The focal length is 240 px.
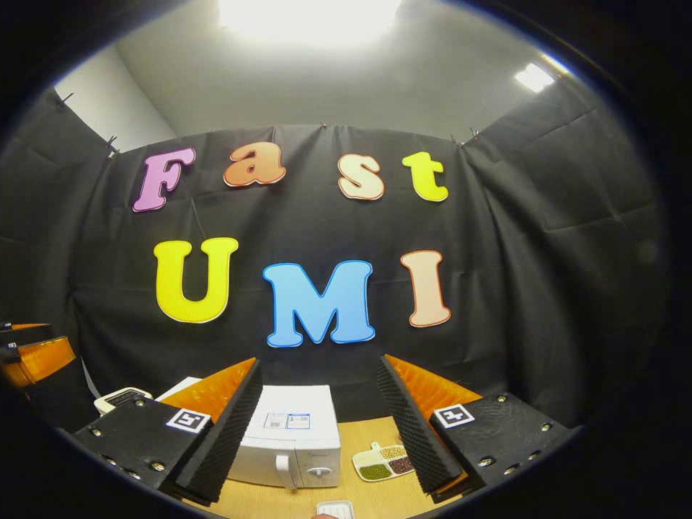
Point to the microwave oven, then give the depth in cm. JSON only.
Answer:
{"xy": [285, 436], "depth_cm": 27.8}

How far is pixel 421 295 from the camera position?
0.771 meters

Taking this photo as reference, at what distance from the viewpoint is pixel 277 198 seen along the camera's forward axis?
73.9cm

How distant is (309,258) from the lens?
2.380 feet

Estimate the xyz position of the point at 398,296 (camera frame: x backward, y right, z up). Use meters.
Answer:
(-0.760, 0.180, -0.141)

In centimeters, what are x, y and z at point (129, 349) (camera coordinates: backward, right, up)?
(-47.6, -76.0, -37.3)

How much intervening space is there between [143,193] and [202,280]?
0.511 meters

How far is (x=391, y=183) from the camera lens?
2.824ft

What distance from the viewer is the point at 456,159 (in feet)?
3.166

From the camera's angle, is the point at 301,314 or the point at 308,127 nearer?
the point at 301,314

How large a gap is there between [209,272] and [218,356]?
308 mm

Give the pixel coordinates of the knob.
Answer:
(319, 472)

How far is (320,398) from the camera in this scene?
45.4cm

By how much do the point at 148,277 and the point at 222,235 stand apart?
324 millimetres

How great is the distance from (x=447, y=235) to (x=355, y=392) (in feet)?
2.415

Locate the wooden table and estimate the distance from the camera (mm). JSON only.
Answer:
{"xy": [357, 432], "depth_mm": 520}

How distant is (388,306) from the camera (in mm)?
747

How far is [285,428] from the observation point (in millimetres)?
307

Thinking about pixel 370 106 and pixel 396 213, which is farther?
pixel 370 106
